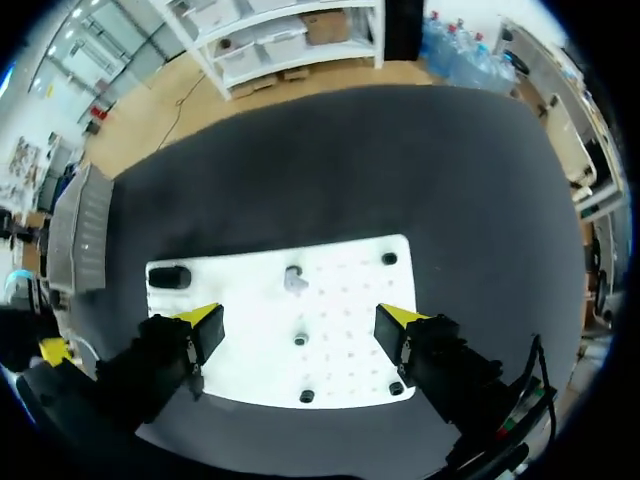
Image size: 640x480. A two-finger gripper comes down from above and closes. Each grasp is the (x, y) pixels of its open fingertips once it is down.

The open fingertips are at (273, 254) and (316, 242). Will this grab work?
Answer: No

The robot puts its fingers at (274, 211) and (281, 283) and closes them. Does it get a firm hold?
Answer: No

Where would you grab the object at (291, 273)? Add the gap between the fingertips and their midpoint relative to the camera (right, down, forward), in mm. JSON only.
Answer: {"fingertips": [[278, 281], [322, 272]], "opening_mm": 38, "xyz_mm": [-5, 36, 169]}

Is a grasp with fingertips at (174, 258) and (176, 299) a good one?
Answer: Yes

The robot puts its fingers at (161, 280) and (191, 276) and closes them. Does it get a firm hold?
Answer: No

